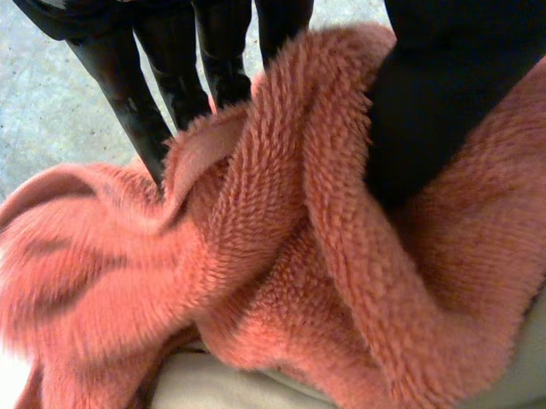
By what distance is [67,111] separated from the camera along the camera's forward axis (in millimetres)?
415

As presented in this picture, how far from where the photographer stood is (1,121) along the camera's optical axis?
0.399 meters

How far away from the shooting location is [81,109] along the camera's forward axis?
1.372 ft

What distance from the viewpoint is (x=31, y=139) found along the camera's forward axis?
1.341 feet

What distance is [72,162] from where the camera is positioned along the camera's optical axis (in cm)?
42.1

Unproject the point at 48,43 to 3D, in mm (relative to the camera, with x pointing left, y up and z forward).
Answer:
(273, 198, 402)

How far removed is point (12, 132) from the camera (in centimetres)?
40.3

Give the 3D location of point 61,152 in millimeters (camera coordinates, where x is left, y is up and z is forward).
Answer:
(267, 69, 418)

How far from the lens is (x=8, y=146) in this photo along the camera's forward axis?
40.3 centimetres

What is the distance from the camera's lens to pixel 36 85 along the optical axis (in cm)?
40.3

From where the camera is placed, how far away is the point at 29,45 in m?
0.398

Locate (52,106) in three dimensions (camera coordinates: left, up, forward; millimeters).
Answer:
(274, 124, 410)
